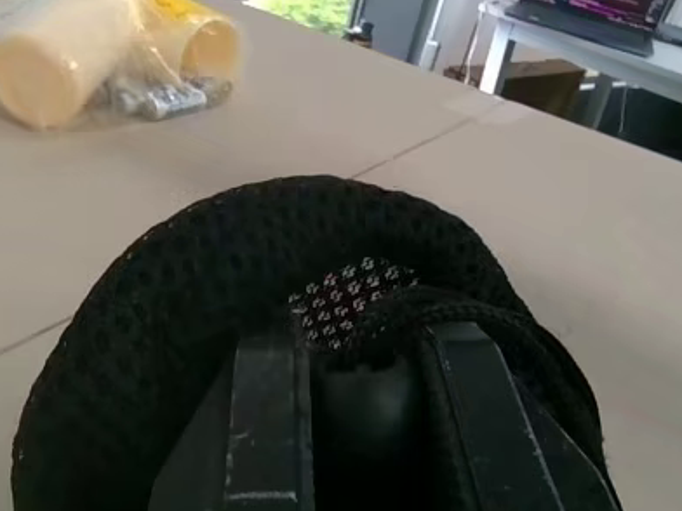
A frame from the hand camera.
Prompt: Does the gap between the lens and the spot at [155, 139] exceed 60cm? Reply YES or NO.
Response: NO

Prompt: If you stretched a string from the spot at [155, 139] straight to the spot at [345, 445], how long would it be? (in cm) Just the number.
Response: 33.9

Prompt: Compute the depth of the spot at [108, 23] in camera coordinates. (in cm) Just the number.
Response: 37.7

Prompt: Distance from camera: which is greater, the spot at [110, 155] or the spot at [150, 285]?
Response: spot at [110, 155]

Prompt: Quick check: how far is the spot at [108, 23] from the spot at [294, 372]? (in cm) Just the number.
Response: 35.8

